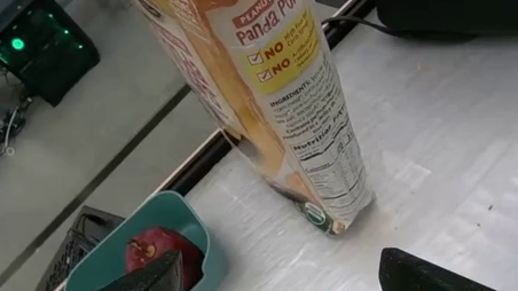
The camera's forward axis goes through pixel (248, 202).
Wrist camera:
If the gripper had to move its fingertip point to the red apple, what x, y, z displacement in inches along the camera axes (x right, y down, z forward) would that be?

(-3.5, 0.6, 8.4)

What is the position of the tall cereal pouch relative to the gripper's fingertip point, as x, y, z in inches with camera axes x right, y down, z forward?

(-0.5, -3.4, 1.8)

